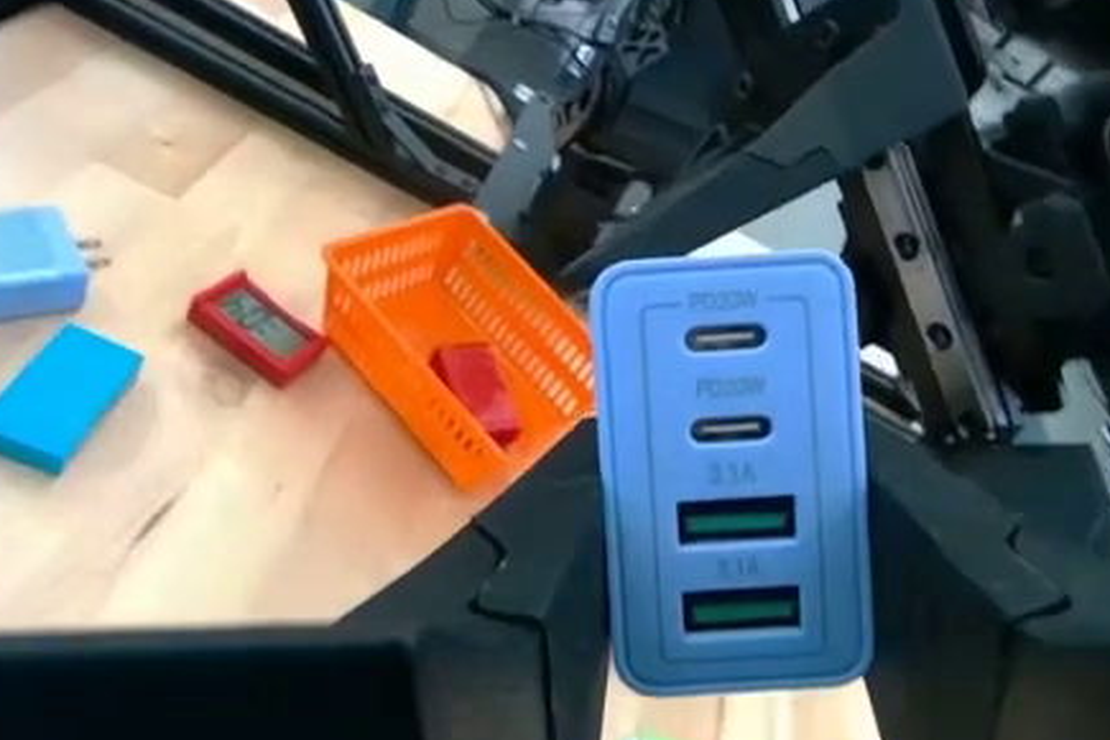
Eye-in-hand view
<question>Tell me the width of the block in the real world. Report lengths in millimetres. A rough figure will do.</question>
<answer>38 millimeters, roughly.</answer>
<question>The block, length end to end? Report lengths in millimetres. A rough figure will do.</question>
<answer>My estimate is 62 millimeters.</answer>
